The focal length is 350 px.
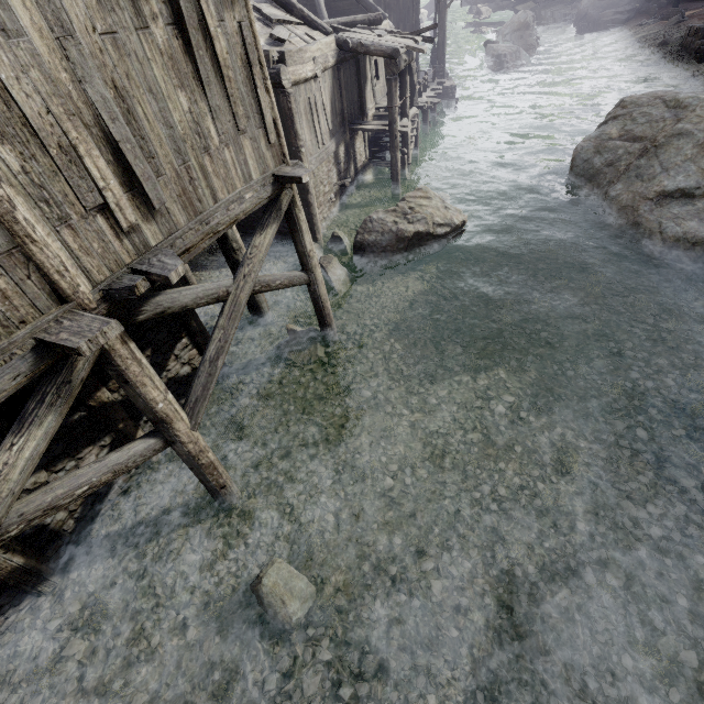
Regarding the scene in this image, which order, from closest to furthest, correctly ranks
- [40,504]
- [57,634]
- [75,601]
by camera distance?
[40,504]
[57,634]
[75,601]

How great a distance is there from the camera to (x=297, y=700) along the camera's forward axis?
15.9 ft

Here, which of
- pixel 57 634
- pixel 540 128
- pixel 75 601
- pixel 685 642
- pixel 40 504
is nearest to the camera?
pixel 40 504

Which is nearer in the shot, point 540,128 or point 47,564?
point 47,564

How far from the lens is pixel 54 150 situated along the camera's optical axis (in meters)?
3.35

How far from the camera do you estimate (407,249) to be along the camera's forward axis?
11.8m

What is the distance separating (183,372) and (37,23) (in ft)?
19.9

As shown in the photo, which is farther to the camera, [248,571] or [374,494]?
[374,494]

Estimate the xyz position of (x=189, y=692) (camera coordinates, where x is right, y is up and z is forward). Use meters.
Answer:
(-2.30, -4.82, 4.99)

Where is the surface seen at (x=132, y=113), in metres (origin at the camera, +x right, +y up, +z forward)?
(-2.49, 2.70, 3.99)

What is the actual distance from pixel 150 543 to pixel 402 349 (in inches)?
272

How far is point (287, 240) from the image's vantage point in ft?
44.1

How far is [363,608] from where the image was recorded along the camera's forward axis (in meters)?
5.54

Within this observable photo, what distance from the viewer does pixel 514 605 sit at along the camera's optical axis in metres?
5.38

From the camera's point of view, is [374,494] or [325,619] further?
[374,494]

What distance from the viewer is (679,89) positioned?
851 inches

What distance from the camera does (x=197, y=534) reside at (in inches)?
255

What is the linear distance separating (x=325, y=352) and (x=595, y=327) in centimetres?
726

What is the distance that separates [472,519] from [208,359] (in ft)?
17.6

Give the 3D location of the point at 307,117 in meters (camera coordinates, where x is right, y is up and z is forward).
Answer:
(-1.50, 7.90, 11.84)

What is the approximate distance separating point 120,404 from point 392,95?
14394mm

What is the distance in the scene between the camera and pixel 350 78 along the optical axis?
1488 cm

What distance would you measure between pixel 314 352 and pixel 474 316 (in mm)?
4758
